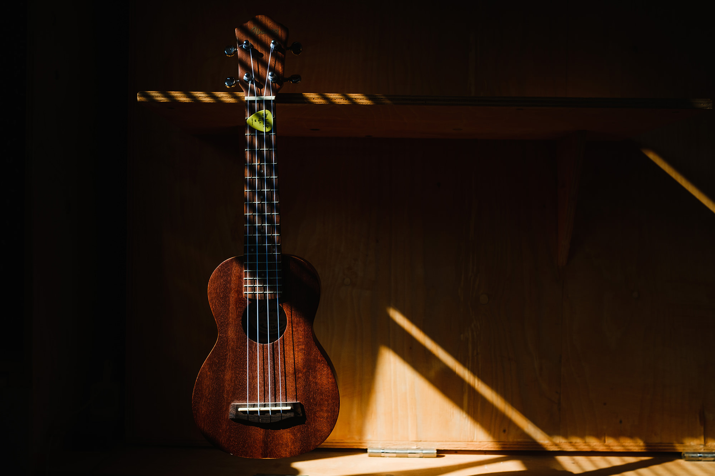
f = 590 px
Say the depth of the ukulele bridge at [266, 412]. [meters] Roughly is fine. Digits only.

0.69

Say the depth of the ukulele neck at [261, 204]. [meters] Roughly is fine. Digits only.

0.72

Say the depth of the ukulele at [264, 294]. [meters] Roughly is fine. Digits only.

0.70

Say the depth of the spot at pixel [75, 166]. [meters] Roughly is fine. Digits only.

0.87

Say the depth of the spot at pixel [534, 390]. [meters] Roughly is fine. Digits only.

0.90

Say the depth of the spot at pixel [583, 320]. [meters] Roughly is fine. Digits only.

0.90

